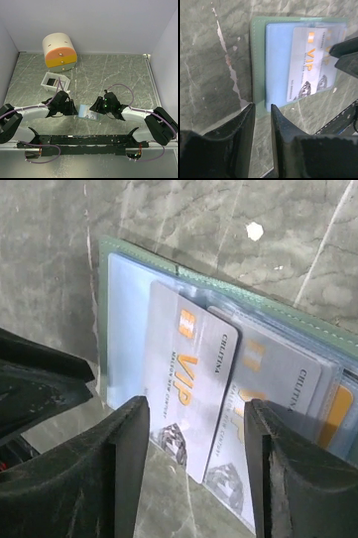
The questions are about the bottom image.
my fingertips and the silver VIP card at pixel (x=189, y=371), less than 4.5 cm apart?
yes

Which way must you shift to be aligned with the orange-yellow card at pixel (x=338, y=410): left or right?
The orange-yellow card at pixel (x=338, y=410)? right.

